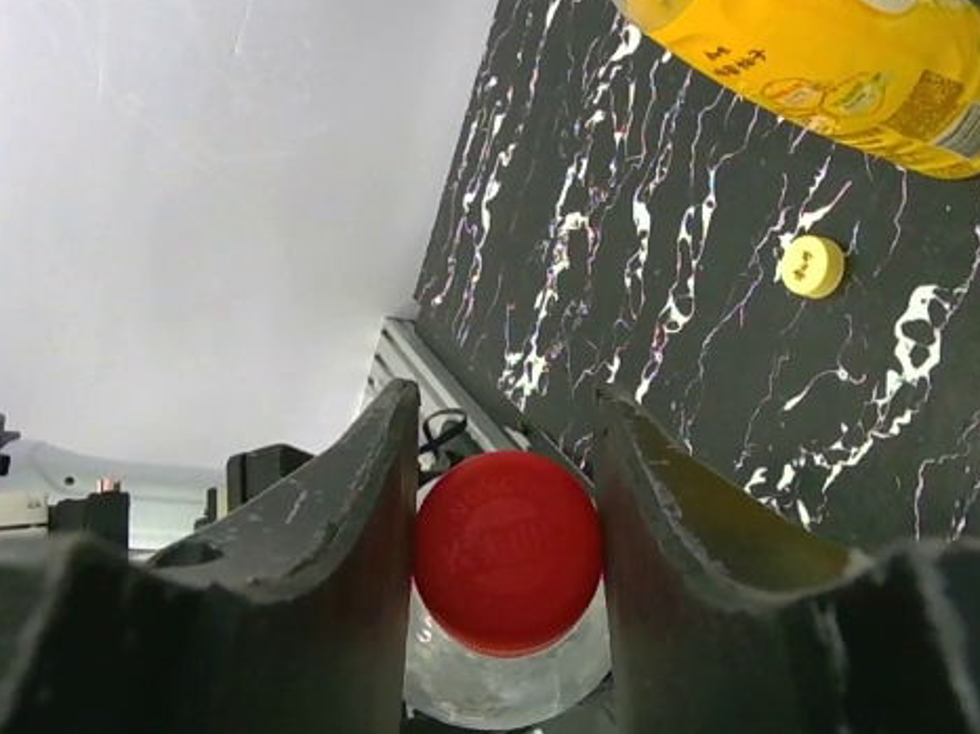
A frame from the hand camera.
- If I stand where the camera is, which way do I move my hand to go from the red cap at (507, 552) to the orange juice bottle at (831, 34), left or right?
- Right
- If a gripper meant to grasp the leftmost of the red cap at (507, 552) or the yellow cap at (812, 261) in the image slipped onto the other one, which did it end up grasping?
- The yellow cap
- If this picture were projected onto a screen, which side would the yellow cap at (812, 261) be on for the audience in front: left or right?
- Right
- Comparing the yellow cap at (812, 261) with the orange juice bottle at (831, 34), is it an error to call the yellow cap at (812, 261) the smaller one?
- No
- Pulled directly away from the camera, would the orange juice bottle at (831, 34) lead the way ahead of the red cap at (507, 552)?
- Yes
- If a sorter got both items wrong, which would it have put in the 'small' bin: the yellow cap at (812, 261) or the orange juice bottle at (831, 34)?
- The orange juice bottle
